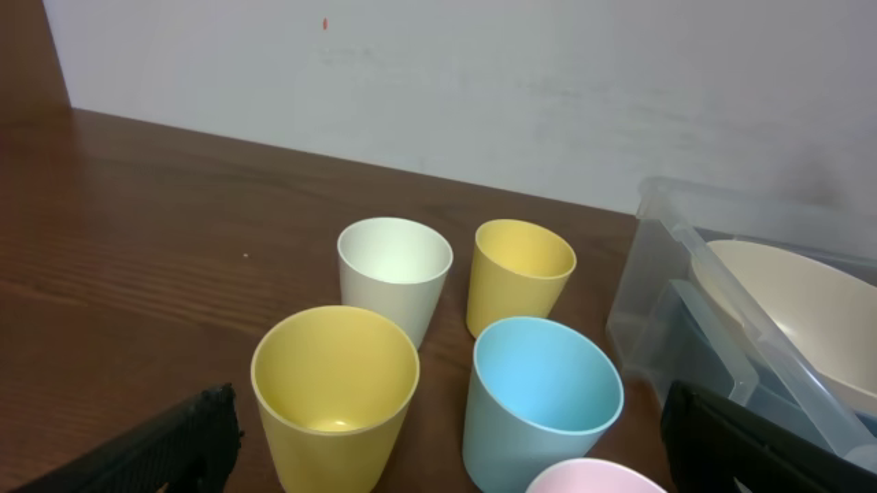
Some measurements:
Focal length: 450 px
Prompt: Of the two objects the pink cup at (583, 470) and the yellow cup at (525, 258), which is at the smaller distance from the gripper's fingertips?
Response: pink cup

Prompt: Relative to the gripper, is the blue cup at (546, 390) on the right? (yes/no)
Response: yes

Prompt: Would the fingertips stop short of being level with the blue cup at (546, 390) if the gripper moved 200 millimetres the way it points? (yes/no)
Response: no

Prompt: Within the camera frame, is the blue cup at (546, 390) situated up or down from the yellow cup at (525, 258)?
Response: down

